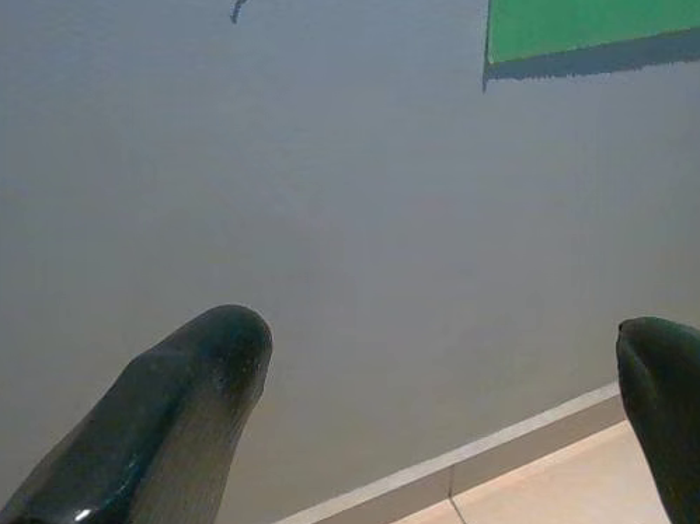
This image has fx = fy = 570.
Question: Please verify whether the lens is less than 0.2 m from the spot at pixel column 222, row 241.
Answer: nope

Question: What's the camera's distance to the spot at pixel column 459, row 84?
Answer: 45.4 cm

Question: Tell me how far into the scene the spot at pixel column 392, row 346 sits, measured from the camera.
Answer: 61.8 cm

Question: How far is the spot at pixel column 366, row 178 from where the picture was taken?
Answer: 47.6 cm

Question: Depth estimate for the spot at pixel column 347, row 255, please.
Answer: 51.7 cm

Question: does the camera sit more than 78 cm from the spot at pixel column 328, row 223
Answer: nope

